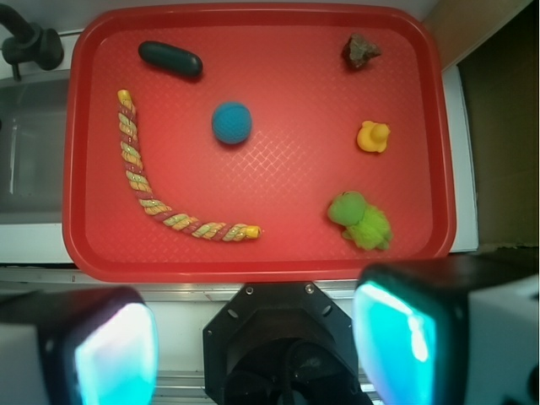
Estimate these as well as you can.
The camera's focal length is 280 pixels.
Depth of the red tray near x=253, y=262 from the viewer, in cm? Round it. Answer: 27 cm
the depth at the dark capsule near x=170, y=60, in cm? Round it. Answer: 27 cm
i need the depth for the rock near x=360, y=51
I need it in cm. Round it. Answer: 26 cm
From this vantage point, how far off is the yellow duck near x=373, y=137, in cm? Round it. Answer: 27 cm
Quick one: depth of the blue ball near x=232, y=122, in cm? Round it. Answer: 25 cm
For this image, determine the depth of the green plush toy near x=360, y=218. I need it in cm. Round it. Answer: 26 cm
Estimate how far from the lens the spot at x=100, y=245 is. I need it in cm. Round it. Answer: 26 cm
